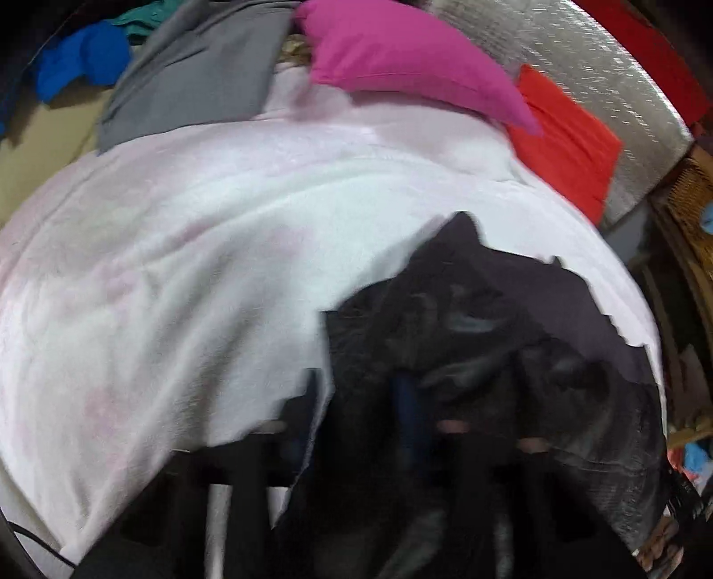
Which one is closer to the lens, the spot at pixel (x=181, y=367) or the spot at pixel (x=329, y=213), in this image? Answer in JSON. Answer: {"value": "spot at pixel (x=181, y=367)"}
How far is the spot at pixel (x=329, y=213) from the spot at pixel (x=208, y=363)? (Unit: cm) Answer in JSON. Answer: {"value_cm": 14.0}
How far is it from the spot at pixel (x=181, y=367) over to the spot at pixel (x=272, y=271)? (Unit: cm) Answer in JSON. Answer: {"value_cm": 8.0}
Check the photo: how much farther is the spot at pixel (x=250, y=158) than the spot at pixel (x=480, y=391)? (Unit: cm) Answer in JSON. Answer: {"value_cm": 10.7}
